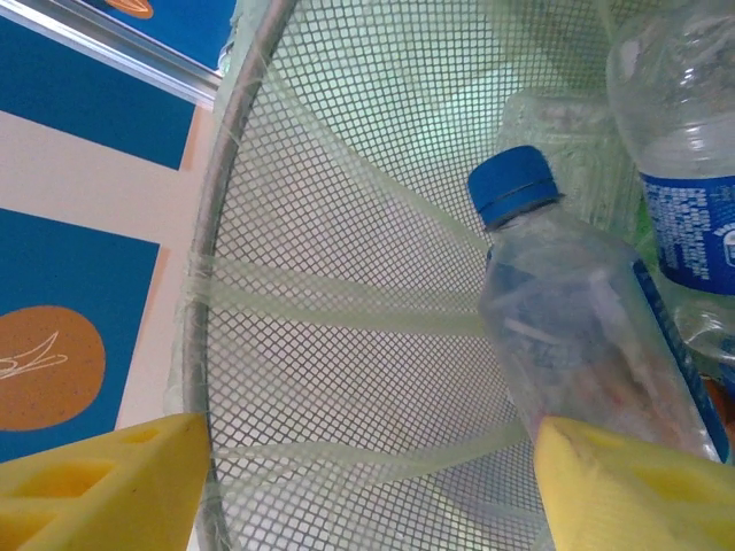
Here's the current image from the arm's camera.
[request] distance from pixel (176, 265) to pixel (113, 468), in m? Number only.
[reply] 0.638
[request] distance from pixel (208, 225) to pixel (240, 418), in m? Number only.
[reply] 0.071
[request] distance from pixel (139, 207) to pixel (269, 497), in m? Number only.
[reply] 0.563
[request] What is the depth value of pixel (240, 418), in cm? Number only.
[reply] 16.1
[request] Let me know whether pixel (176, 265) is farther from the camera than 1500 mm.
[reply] nope
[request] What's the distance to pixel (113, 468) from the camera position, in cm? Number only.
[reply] 6.9
